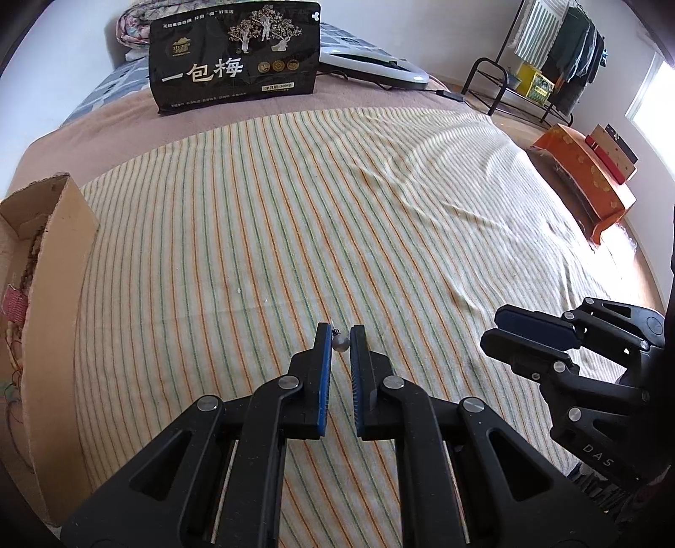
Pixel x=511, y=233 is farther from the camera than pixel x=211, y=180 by three centimetres.
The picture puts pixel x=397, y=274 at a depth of eighteen centimetres.
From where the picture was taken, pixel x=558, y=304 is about twenty centimetres away.
